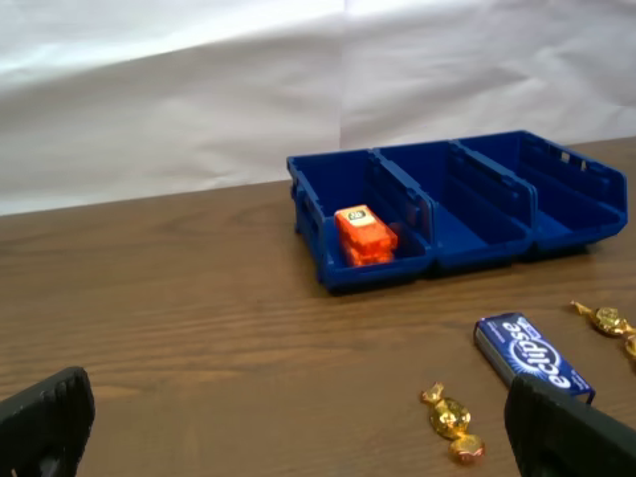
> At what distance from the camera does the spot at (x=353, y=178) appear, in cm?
roughly 50.4 cm
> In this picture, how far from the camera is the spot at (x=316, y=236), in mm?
roughly 399 mm
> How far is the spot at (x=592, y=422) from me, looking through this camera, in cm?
roughly 7.2 cm
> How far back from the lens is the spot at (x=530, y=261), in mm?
roughly 440 mm
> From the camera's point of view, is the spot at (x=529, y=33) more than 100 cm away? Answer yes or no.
no
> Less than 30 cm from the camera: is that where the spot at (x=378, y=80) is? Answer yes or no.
no
